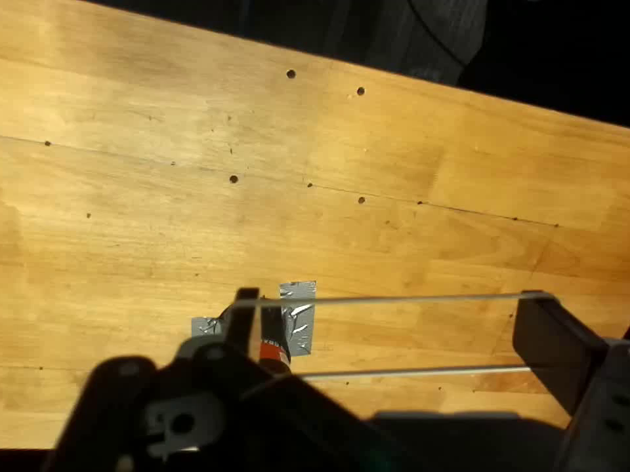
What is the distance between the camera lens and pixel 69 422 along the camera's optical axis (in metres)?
0.091

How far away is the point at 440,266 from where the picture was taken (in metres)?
0.669

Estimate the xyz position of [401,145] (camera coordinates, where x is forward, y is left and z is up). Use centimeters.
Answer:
(57.3, -10.1, 10.7)

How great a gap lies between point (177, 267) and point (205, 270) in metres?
0.035

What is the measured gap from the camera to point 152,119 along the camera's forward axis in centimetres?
50.4

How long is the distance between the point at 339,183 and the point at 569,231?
0.345m

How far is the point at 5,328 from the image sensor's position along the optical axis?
1.920 feet

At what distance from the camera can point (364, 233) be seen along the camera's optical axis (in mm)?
620

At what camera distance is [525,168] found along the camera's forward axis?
0.622 m

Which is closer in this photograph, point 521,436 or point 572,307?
point 521,436

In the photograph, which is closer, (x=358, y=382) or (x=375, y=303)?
(x=375, y=303)

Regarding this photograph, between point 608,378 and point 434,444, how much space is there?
0.041 meters

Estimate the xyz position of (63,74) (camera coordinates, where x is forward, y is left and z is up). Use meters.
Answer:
(0.467, 0.247, 0.159)

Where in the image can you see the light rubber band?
[397,299]

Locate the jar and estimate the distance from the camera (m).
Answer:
(272, 351), 0.607 m

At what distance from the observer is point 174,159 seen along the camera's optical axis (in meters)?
0.528

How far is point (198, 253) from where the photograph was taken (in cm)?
58.7

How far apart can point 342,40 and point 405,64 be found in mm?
200
